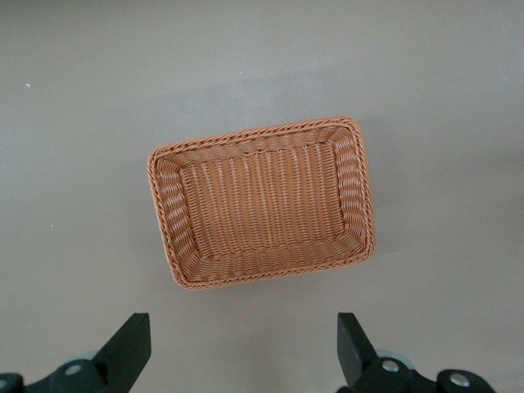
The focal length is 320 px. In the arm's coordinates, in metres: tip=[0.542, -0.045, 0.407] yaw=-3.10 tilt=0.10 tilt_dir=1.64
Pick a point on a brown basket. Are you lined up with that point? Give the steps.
Brown basket: at (262, 204)
Spot straight below the gripper: (257, 192)
Error right in the picture: about 0.007 m
Error up in the picture: about -0.021 m
Picture right, in the arm's axes = (cos(yaw), sin(yaw)) = (cos(-3.10), sin(-3.10)) = (-0.999, -0.042)
Picture up, in the arm's axes = (-sin(yaw), cos(yaw)) = (0.042, -0.999)
Move = error right * picture right + error up * picture up = 0.007 * (-0.999, -0.042) + (-0.021) * (0.042, -0.999) = (-0.008, 0.021) m
New position = tip + move = (0.542, -0.045) + (-0.008, 0.021) = (0.534, -0.024) m
Distance to move = sqrt((-0.008)^2 + 0.021^2) = 0.022 m
Lined up (within 0.02 m)? 0.022 >= 0.02, so no
